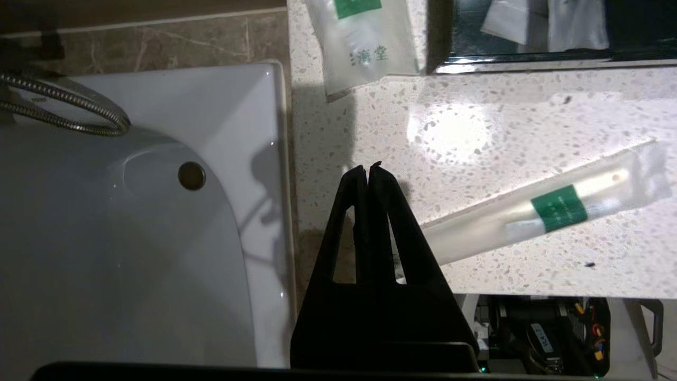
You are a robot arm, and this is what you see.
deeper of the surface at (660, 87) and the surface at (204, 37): the surface at (204, 37)
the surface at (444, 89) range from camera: 24 cm
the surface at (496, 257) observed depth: 26 cm
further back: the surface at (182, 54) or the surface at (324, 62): the surface at (182, 54)
